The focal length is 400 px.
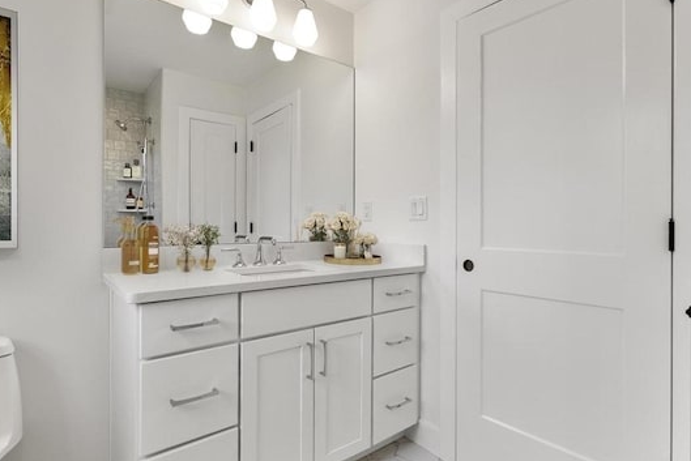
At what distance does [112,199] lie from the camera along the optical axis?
5.37 feet

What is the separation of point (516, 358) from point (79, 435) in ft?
5.60

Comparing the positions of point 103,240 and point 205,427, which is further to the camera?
point 103,240

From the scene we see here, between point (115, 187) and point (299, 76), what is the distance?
1.11 metres

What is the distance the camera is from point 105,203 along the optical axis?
1618 mm

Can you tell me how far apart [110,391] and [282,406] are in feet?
2.29

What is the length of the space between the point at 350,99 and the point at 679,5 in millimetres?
1571

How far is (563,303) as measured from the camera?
147 centimetres

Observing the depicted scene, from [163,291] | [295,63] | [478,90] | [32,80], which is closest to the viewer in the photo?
[163,291]

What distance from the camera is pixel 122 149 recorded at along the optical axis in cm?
165

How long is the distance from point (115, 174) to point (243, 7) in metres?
1.02

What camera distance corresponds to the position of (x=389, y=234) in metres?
2.18

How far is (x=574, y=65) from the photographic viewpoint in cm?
143

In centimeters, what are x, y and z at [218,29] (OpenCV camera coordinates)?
(-60, -96, 191)

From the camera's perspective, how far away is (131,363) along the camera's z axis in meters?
1.30

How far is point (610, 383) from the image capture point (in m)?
1.35

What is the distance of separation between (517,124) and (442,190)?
44cm

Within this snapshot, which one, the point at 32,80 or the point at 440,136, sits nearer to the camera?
the point at 32,80

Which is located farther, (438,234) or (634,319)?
(438,234)

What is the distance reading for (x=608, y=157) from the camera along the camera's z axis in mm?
1346

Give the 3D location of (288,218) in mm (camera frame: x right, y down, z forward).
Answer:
(-308, -66, 2192)

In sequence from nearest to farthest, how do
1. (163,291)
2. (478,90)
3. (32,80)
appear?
(163,291) < (32,80) < (478,90)

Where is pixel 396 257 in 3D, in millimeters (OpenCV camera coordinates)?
(268, 141, 2113)
